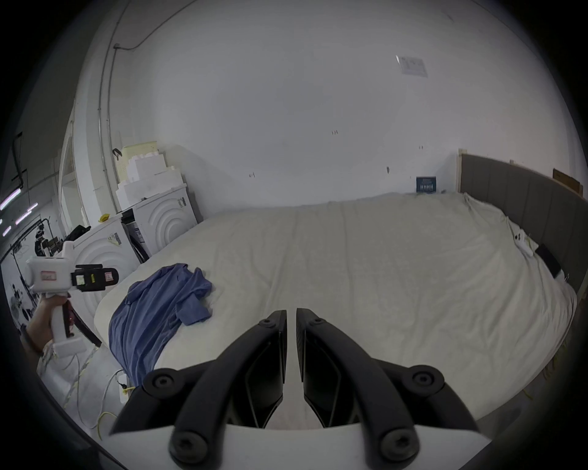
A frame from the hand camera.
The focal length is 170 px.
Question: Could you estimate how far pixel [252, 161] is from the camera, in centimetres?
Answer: 119.6

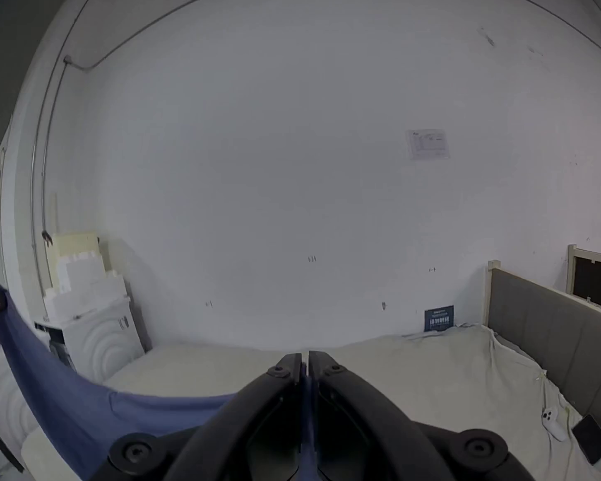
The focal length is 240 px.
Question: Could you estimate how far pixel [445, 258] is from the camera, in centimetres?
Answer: 106.3

